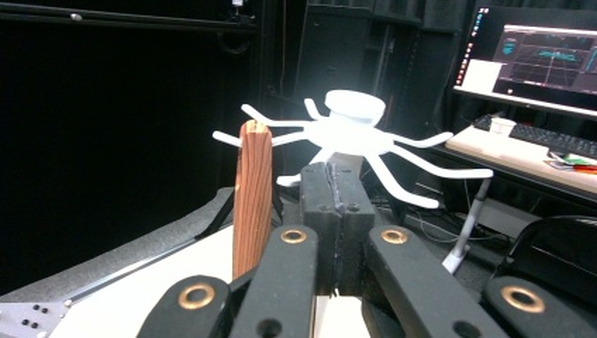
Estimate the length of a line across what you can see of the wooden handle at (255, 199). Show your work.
Actual span ~ 1.8 cm
Edges: (235, 199), (271, 199)
Span in pixels = 271 - 235 = 36 px
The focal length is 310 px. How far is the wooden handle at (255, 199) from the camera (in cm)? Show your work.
Distance = focal length * actual span / span in pixels = 310 * 1.8 / 36 = 15.5 cm
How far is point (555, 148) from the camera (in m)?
1.125
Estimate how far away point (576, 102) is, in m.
1.175
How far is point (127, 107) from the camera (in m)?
1.161
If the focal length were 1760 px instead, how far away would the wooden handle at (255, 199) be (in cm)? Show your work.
Distance = focal length * actual span / span in pixels = 1760 * 1.8 / 36 = 88.0 cm
